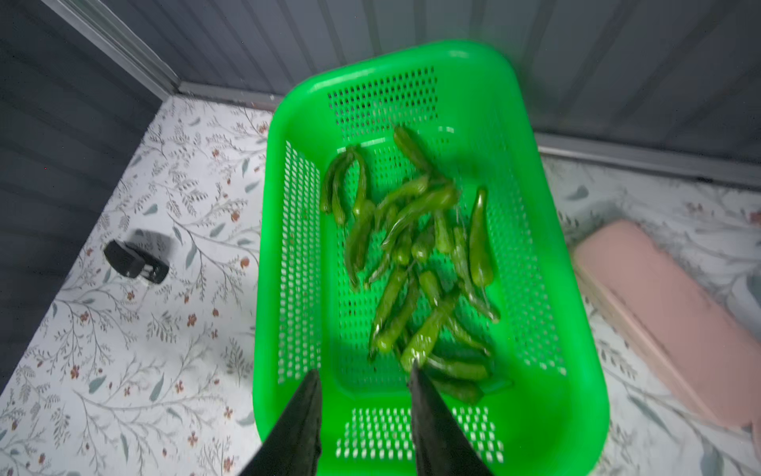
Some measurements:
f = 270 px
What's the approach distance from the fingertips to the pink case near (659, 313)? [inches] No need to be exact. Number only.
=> 5
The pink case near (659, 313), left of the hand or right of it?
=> right
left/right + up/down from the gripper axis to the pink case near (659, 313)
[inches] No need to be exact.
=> 10 right and 3 down
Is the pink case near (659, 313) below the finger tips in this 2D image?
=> no
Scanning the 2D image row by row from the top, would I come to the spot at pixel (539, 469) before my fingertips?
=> no
